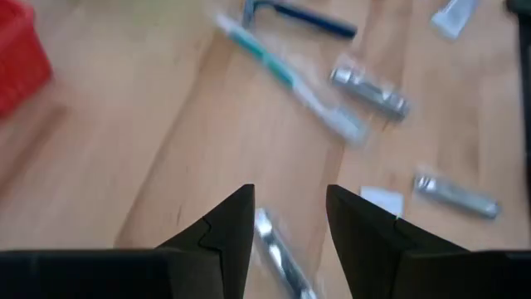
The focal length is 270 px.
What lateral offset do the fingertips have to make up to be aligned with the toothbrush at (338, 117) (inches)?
right by 2.0 inches

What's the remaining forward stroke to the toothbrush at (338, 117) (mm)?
roughly 131 millimeters

